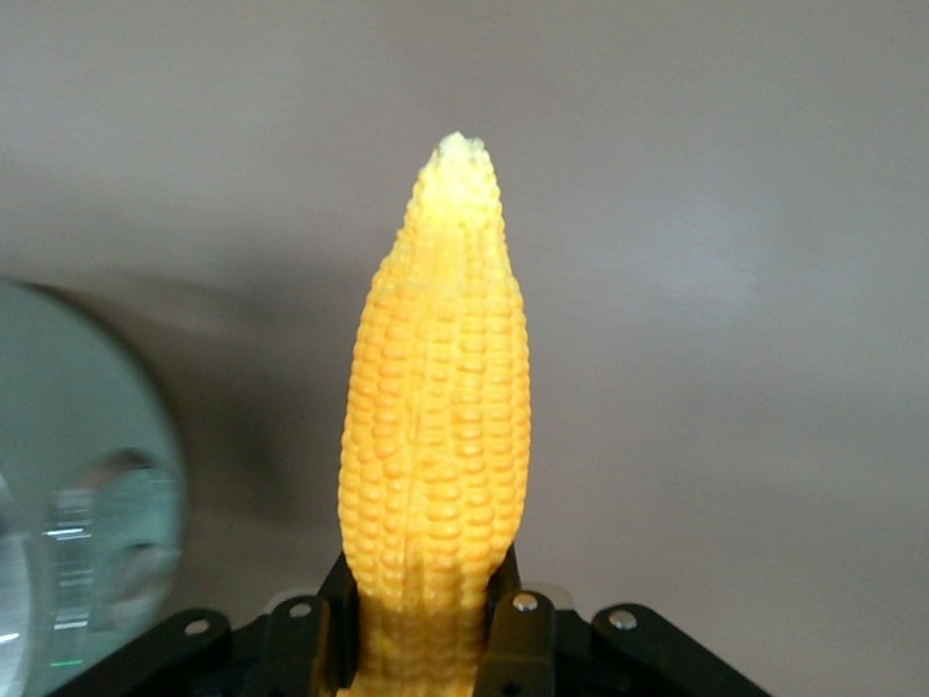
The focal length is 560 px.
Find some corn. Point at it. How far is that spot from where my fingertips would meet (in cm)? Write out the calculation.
Where the fingertips would meet: pixel (431, 555), depth ≈ 16.4 cm
Corn: pixel (433, 472), depth ≈ 11.5 cm
Forward = object depth - fingertip depth = 11.5 - 16.4 = -4.9 cm
Right of the fingertips ≈ 0.4 cm
Down from the fingertips ≈ -3.5 cm
Distance = √(forward² + right² + down²) = √((-4.9)² + 0.4² + (-3.5)²) = 6.0 cm
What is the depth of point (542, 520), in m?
0.355
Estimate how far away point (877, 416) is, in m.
0.338
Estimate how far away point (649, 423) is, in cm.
34.3
